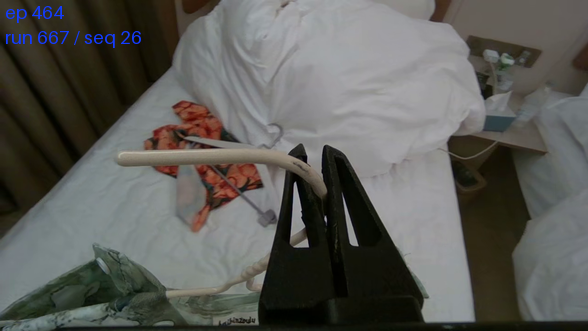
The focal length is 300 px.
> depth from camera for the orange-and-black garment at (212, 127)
approx. 99 cm
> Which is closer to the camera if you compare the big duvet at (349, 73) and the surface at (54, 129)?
the big duvet at (349, 73)
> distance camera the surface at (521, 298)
approx. 98 cm
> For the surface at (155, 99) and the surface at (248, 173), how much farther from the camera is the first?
approx. 22 cm
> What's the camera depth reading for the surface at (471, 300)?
approx. 75 cm
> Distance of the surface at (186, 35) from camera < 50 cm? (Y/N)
N
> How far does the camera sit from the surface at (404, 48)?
approx. 90 cm
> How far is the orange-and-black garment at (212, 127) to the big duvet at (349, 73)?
approx. 47 cm
